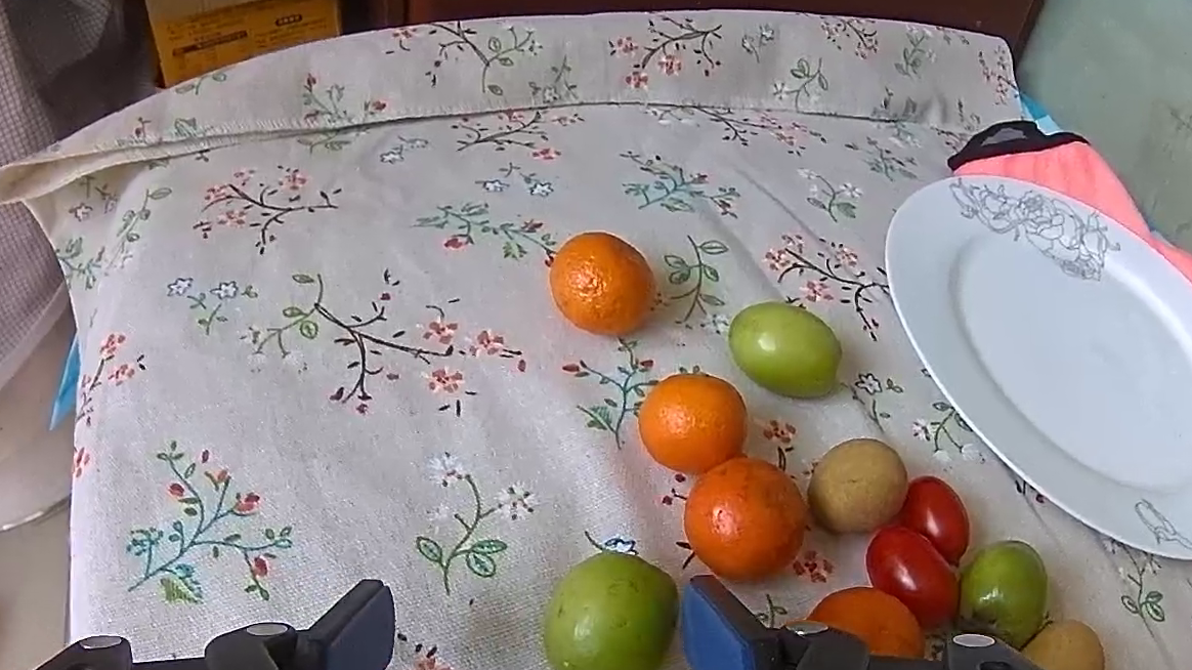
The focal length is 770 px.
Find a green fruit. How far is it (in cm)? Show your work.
Pixel: (609, 625)
Endpoints: (551, 596), (667, 654)
Size in pixels = sqrt((667 - 551)**2 + (654 - 596)**2) = 130 px
Actual size ~ 2.9 cm
Depth = focal length * actual size / size in pixels = 770 * 2.9 / 130 = 17.2 cm
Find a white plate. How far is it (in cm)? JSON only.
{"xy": [942, 277], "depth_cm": 26.8}
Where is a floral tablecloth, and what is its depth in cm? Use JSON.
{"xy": [338, 359], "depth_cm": 23.0}
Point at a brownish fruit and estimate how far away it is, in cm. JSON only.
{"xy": [855, 484], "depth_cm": 19.0}
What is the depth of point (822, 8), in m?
0.38
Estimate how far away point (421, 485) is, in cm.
20.5
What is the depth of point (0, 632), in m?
0.46
